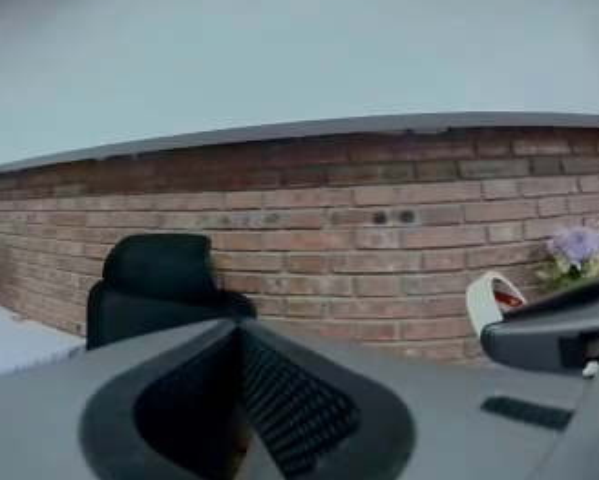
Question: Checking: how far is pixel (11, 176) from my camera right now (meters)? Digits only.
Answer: 0.860

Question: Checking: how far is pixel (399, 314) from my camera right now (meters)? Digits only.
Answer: 0.733

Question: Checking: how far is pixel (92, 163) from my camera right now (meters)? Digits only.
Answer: 0.814

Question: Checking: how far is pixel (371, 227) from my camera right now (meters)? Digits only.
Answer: 0.744

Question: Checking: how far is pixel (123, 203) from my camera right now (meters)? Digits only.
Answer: 0.801

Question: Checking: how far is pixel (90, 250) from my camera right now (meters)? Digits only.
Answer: 0.811

